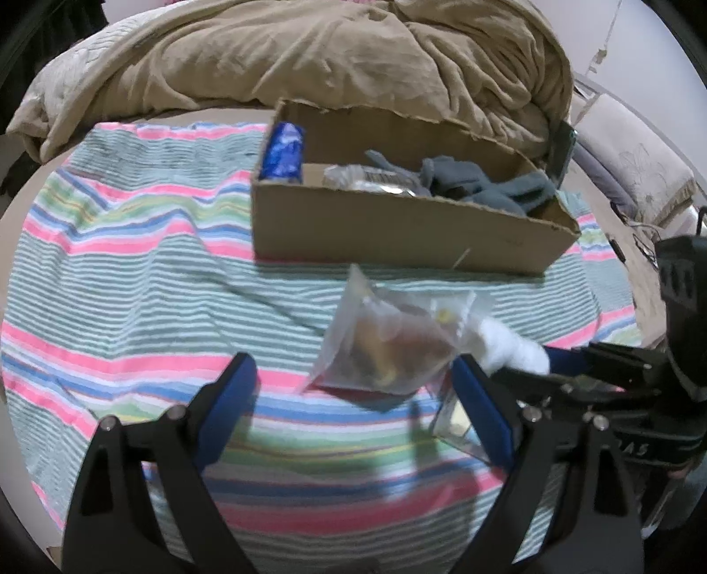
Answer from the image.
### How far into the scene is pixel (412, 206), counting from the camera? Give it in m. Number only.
0.138

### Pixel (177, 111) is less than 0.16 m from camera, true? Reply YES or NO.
NO

